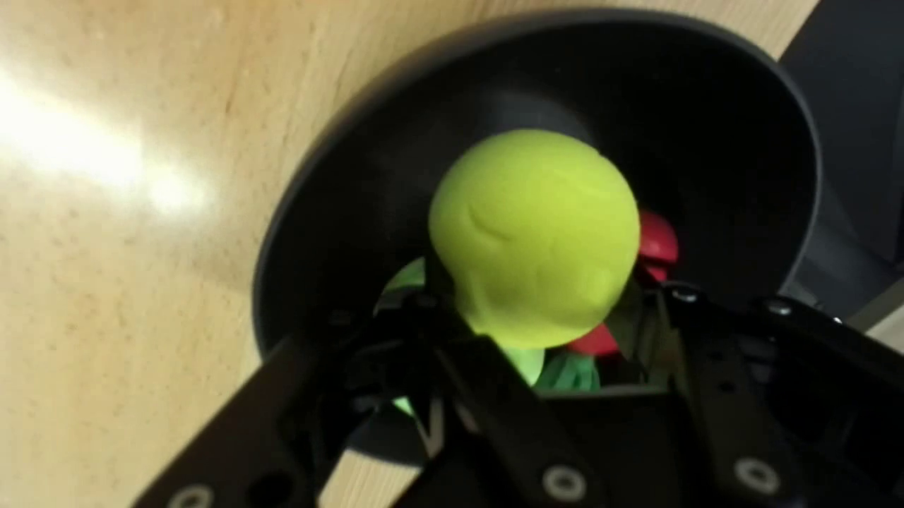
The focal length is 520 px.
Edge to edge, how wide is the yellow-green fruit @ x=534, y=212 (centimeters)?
5.3
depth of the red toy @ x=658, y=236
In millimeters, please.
193
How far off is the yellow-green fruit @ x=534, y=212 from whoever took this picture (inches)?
5.2
